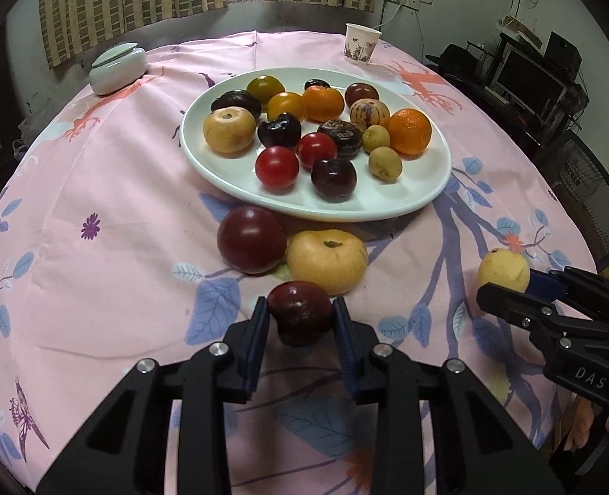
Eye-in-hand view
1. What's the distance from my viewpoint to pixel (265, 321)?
105 mm
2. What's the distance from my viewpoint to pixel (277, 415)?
108 mm
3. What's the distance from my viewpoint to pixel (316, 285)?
118 mm
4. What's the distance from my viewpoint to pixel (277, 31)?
790 mm
